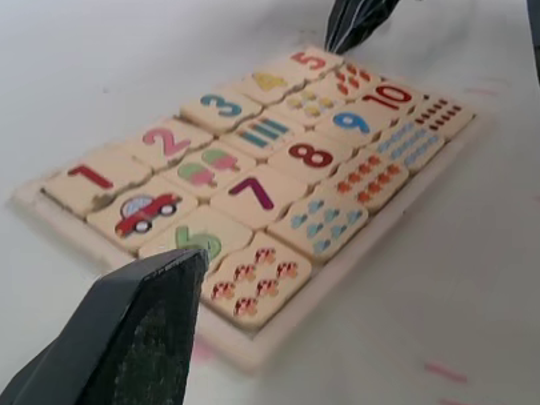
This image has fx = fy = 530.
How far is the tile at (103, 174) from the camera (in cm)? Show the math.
True size: about 3.6 cm
Edges: (60, 203), (131, 157)
Apparent size = sqrt((131 - 60)^2 + (203 - 157)^2) = 85 px
Depth = focal length * true size / apparent size = 530 * 3.6 / 85 = 22.4 cm
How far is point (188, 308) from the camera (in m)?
0.089
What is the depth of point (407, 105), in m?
0.292
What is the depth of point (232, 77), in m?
0.298
